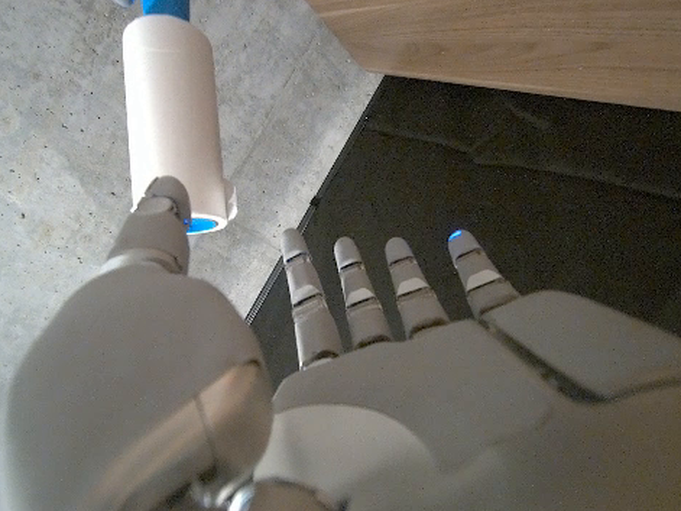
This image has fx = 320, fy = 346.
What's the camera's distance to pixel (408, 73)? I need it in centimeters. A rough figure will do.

The estimated depth of pixel (408, 73) from the camera is 68 cm.

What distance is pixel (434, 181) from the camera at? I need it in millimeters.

The range from the camera to pixel (434, 181) is 566 mm.

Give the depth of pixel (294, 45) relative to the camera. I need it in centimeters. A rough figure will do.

Measured from the camera, pixel (294, 45) is 72 cm away.

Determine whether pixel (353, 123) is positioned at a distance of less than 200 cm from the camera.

yep

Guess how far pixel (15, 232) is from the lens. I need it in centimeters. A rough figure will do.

The distance between the lens and pixel (15, 232) is 62 cm.

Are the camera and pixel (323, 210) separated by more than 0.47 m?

yep

